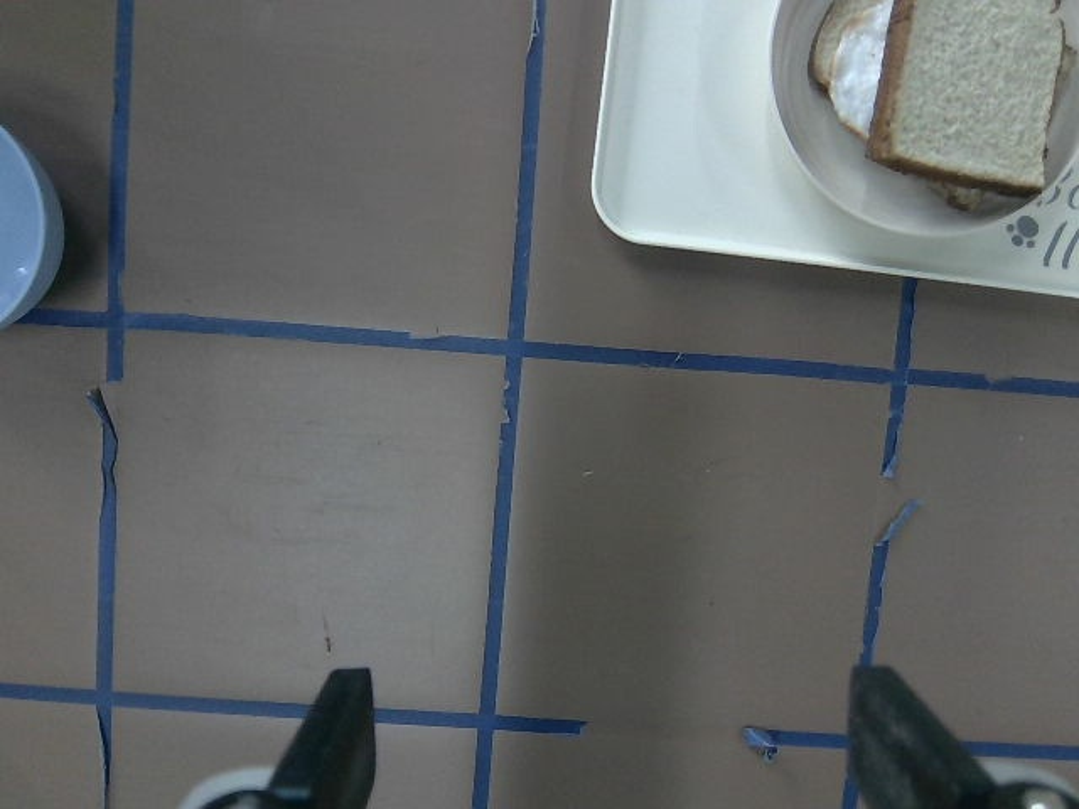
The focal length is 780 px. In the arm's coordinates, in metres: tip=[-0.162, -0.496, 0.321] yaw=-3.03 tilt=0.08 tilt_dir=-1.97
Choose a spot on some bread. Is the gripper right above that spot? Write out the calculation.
Bread: at (971, 66)
Where the gripper would land: (548, 478)
Gap right in the image ≈ 0.239 m
Gap up in the image ≈ 0.230 m
Image right, in the arm's axes = (cos(yaw), sin(yaw)) = (cos(-3.03), sin(-3.03)) = (-0.994, -0.111)
Image up, in the arm's axes = (-sin(yaw), cos(yaw)) = (0.111, -0.994)
Move = gap right × image right + gap up × image up = 0.239 × (-0.994, -0.111) + 0.230 × (0.111, -0.994) = (-0.212, -0.255) m
Target = tip + move = (-0.162, -0.496) + (-0.212, -0.255) = (-0.374, -0.751) m
Distance to move = √((-0.212)² + (-0.255)²) = 0.332 m
Lined up (within 0.02 m)? 0.332 ≥ 0.02, so no
